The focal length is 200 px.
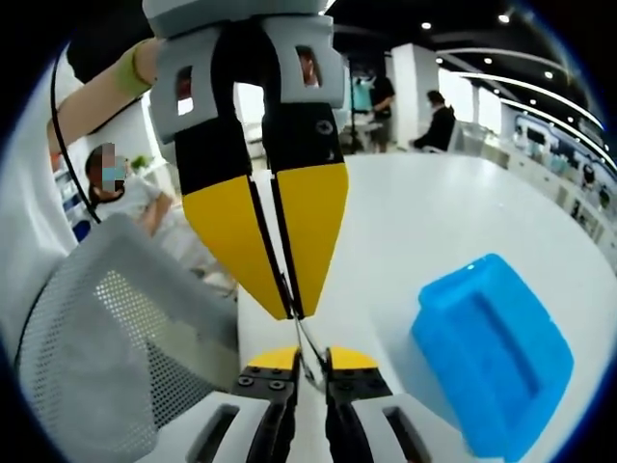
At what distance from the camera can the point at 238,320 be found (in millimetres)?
192

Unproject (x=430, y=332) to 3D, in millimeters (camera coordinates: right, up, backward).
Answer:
(94, -67, -131)

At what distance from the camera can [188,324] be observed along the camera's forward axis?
0.156m

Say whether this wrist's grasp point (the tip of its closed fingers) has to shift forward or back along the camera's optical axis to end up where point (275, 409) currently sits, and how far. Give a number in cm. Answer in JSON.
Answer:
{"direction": "back", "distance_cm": 7.4}

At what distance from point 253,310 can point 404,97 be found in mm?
3938

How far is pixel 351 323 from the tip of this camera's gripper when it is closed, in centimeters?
6.6

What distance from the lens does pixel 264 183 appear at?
0.498 meters

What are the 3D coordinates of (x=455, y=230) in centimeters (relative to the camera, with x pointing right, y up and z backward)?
(23.8, 2.8, -27.5)

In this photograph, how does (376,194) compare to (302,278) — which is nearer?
(302,278)

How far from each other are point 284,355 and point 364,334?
0.100 metres

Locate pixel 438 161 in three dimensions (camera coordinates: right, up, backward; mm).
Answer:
(467, 313, -597)

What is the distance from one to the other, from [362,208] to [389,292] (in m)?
0.185

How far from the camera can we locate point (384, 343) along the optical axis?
6.27 inches

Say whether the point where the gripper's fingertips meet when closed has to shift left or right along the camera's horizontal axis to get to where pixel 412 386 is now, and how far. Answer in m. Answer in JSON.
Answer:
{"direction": "right", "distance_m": 0.078}

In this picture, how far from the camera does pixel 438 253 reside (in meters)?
0.240

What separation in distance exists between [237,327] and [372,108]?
204.3cm

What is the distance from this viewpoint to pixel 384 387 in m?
0.064

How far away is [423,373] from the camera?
129 millimetres

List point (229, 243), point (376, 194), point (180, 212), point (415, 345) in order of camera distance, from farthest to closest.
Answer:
point (180, 212) > point (376, 194) > point (415, 345) > point (229, 243)

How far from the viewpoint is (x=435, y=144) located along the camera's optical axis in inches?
51.42

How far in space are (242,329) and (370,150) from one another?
7.231 ft

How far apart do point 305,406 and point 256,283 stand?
0.422 feet

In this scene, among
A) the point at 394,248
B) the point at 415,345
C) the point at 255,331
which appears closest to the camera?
the point at 415,345

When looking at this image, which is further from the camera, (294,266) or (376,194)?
(376,194)

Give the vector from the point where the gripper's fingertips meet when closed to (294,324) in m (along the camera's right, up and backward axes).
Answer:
(-0.020, -0.013, -0.060)

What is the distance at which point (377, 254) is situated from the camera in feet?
0.829
